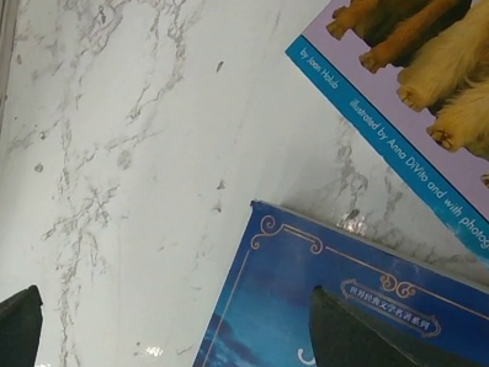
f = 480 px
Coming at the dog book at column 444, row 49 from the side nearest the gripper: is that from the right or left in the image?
left
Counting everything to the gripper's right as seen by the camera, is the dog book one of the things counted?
yes
